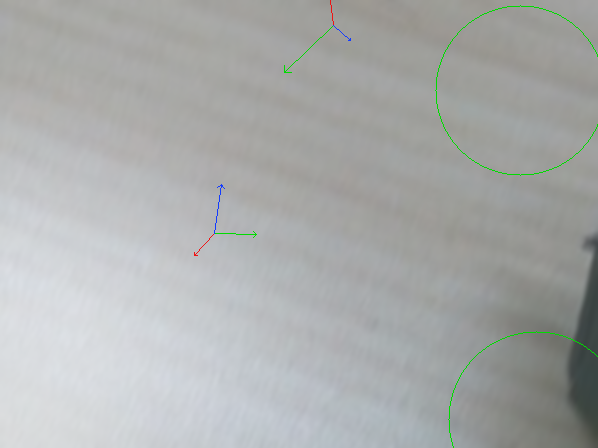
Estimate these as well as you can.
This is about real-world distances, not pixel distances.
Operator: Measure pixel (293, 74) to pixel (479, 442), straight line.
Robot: Pixel (293, 74) and pixel (479, 442) sit about 5.4cm from each other.
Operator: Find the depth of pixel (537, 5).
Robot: The image puts pixel (537, 5) at a depth of 13.1cm.
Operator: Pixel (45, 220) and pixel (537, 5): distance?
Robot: The Euclidean distance from pixel (45, 220) to pixel (537, 5) measures 8.2cm.
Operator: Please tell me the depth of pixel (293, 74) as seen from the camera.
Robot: The distance from the camera to pixel (293, 74) is 11.7cm.
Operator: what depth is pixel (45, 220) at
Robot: From where the picture was taken, pixel (45, 220) is about 10.1cm away.
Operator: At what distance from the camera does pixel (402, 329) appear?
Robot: Relative to the camera, pixel (402, 329) sits at a depth of 10.5cm.
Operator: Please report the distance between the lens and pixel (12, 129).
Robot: The camera is separated from pixel (12, 129) by 10.5cm.
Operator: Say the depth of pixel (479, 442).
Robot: The estimated depth of pixel (479, 442) from the camera is 10.1cm.
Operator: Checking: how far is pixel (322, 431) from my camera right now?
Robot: The distance from the camera to pixel (322, 431) is 9.8cm.
